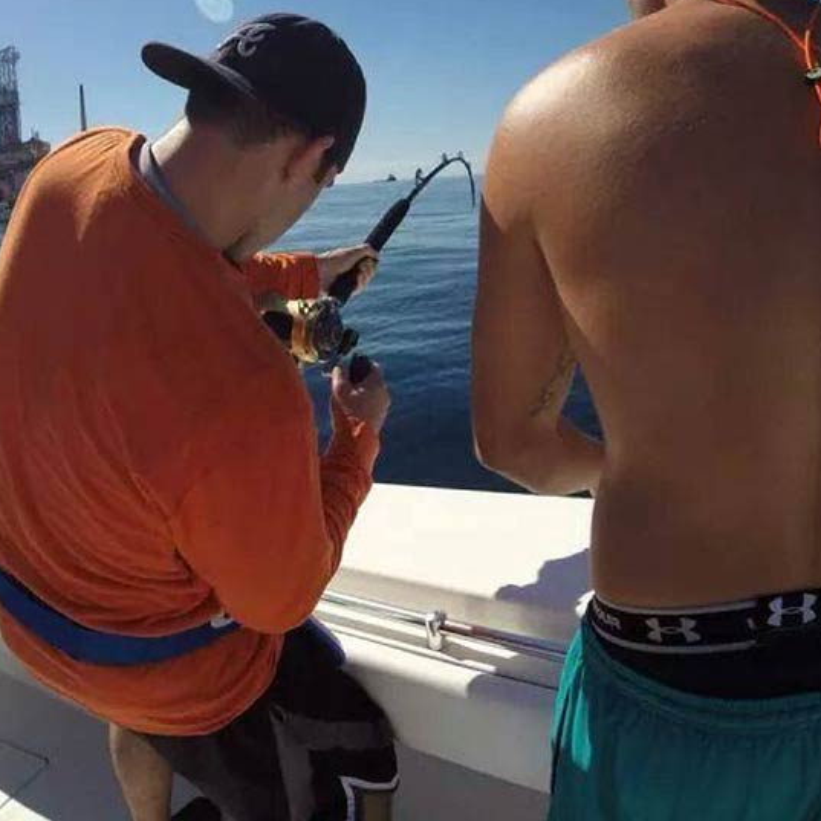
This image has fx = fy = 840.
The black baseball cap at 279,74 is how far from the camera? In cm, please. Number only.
99
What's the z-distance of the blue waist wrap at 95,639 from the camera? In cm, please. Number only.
103
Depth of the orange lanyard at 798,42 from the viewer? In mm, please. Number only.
740
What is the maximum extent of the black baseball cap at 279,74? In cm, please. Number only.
27
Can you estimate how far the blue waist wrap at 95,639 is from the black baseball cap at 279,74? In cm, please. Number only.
72
